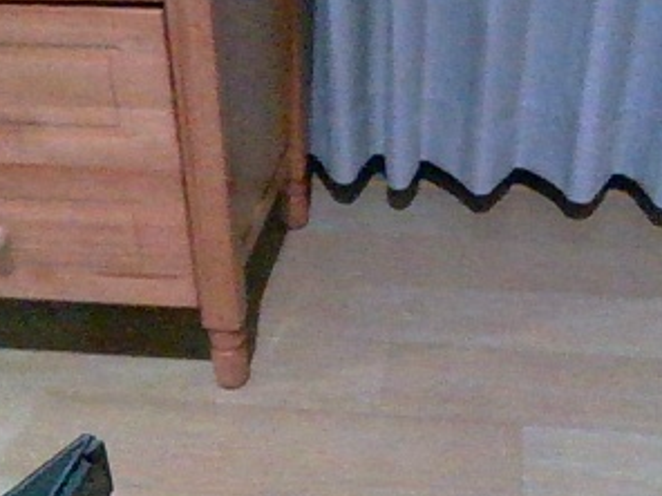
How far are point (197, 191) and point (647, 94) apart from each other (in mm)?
564

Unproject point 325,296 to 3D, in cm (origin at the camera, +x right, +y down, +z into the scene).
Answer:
(-0.5, 6.1, 112.4)

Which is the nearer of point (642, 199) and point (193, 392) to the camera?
point (193, 392)

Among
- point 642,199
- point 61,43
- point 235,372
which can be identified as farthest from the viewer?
point 642,199

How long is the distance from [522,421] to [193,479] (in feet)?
1.104

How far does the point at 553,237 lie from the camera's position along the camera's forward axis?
119.8 centimetres

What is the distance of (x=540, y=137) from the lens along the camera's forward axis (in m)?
1.096

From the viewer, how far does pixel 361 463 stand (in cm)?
86.5

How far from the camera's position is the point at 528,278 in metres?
1.137

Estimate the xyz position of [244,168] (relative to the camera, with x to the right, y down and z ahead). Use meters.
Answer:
(-0.080, -0.074, 0.851)

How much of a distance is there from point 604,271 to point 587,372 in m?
0.206

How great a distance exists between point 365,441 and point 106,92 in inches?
16.37

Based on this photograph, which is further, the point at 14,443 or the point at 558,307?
the point at 558,307

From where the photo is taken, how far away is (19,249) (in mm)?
830

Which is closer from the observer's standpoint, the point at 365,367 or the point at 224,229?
the point at 224,229

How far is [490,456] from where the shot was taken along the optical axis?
865 millimetres

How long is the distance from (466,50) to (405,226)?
0.921 ft

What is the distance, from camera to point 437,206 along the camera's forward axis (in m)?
1.288

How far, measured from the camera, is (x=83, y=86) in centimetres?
75.3

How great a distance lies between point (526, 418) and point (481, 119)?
0.368 m

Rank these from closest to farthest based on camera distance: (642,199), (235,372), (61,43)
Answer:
(61,43), (235,372), (642,199)

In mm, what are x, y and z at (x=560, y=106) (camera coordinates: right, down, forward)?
(279, -172, 1068)

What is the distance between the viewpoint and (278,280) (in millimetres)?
1150
